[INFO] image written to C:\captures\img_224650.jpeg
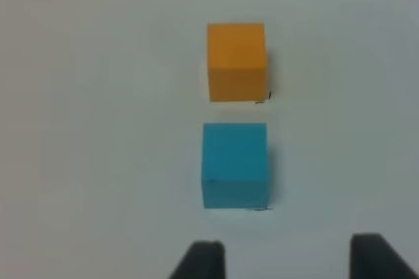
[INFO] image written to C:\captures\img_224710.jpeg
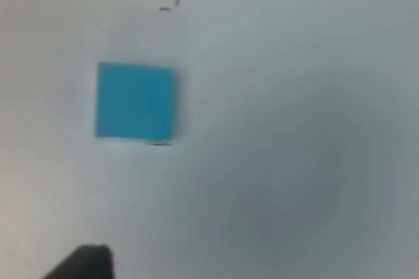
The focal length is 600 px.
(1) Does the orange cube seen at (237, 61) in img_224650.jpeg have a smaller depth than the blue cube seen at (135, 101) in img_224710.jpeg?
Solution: No
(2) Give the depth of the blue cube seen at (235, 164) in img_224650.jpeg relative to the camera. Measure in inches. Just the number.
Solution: 14.4
